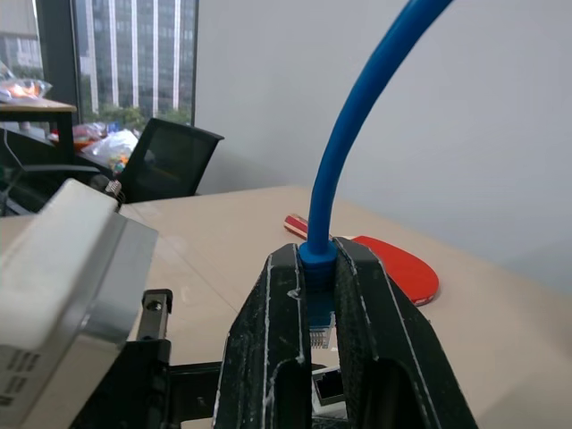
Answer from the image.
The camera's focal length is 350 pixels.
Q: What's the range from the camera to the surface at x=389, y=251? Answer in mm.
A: 516 mm
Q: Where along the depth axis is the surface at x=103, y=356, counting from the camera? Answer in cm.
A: 7.9 cm
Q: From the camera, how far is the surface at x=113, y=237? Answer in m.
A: 0.090 m
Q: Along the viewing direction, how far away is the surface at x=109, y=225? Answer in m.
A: 0.091 m
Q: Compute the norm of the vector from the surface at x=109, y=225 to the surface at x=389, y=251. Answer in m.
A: 0.474 m
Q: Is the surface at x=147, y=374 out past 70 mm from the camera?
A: Yes
